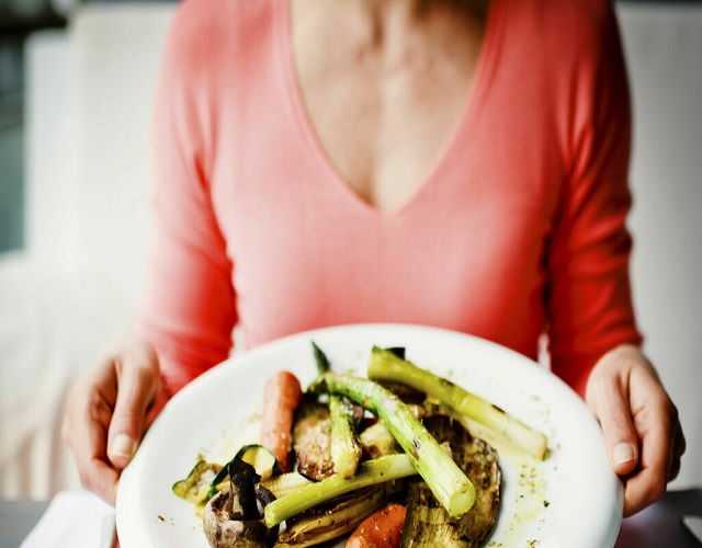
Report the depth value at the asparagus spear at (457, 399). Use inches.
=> Approximately 22.7 in.
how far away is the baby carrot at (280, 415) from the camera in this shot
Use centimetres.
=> I'd estimate 57.4 cm.
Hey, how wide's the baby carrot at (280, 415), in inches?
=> Somewhere near 0.6 in.
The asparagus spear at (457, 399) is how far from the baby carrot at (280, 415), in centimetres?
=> It comes to 9.3 cm.
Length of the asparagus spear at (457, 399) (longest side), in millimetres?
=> I'd guess 102 mm.
